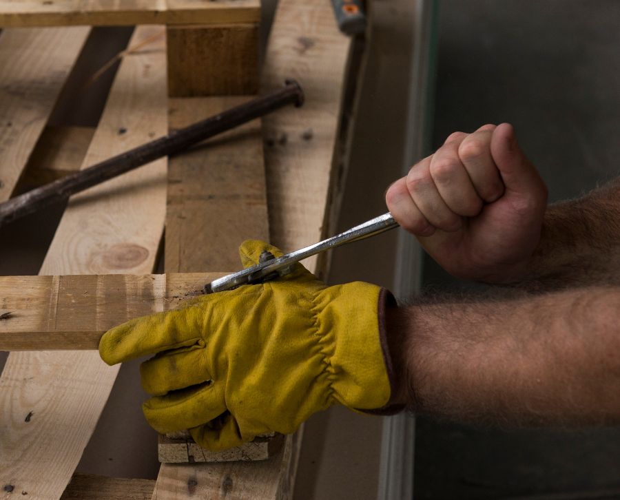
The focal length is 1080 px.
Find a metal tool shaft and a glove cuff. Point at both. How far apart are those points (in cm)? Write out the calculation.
Metal tool shaft: at (301, 255), depth: about 97.6 cm
Glove cuff: at (388, 357), depth: about 90.2 cm
Offset in the image plane: about 11.2 cm
Depth offset = 97.6 - 90.2 = 7.4 cm
Straight-line distance = sqrt(offset in the image plane^2 + depth offset^2) = sqrt(11.2^2 + 7.4^2) = 13.4 cm
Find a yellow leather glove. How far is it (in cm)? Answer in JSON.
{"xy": [258, 356], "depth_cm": 92.8}
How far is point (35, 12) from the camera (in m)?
1.326
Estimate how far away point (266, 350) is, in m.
0.921
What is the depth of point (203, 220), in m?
1.213
